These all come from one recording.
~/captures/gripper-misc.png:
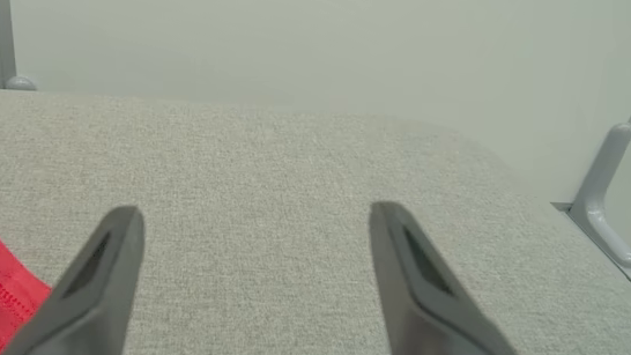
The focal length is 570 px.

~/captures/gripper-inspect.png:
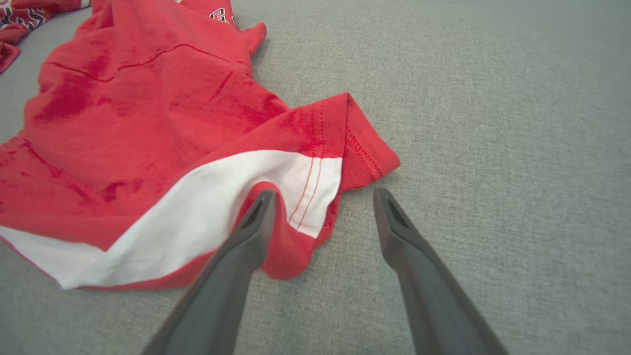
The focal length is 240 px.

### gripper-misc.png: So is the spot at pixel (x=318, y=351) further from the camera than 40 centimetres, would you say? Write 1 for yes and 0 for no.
0

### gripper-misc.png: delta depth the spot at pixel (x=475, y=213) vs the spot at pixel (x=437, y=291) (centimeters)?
32.2 centimetres

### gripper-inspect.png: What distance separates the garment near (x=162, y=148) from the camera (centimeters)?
16.1 centimetres

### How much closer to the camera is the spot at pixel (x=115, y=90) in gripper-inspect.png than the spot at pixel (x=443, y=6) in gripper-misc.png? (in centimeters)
66.2 centimetres

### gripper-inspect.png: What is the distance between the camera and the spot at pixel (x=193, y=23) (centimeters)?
16.9 centimetres

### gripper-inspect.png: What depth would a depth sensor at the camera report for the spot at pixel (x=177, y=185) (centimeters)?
10.6 centimetres

